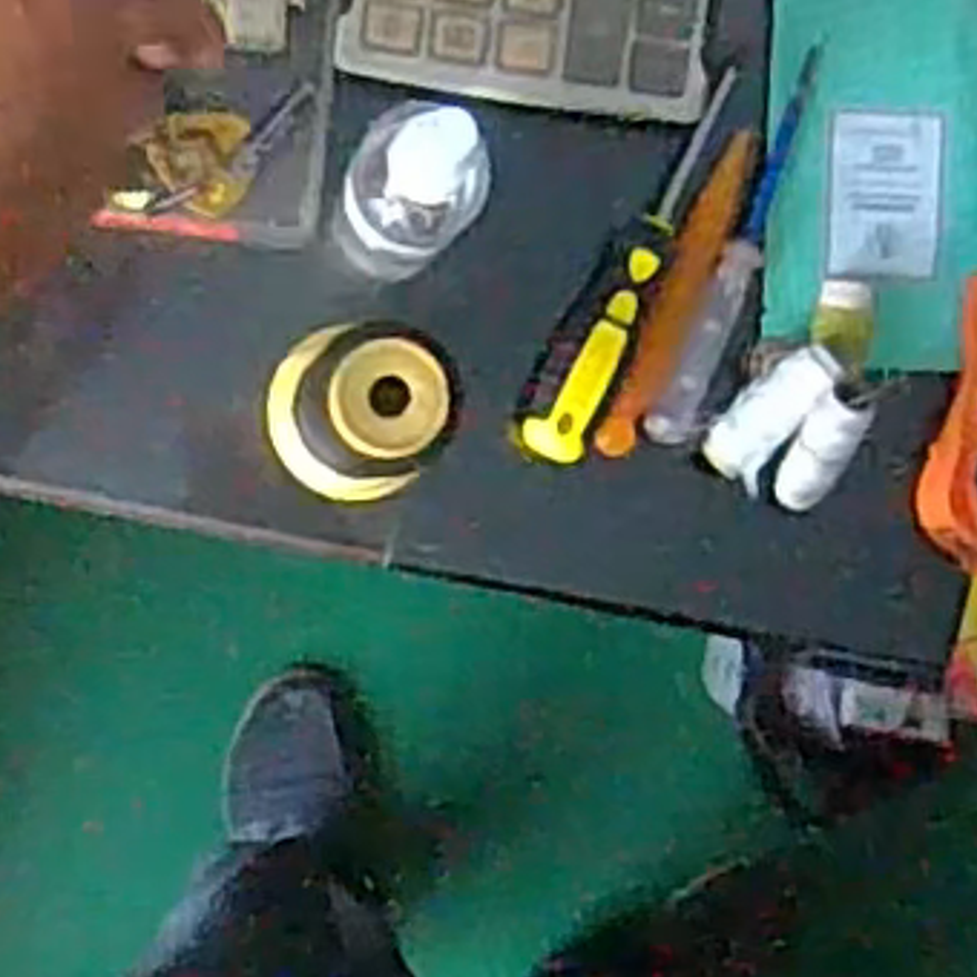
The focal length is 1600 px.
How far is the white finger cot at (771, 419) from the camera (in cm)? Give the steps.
Edges: (823, 345), (721, 479)
Physical span parallel to the image plane ≈ 5.9 cm
Span in the image = √((823 - 721)² + (479 - 345)²) = 168 px
Distance from the camera = focal length × physical span / span in the image = 1600 × 5.9 / 168 = 56.2 cm
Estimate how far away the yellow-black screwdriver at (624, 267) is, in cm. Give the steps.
Edges: (726, 70), (544, 463)
Physical span parallel to the image plane ≈ 15.1 cm
Span in the image = √((726 - 544)² + (463 - 70)²) = 433 px
Distance from the camera = focal length × physical span / span in the image = 1600 × 15.1 / 433 = 55.8 cm
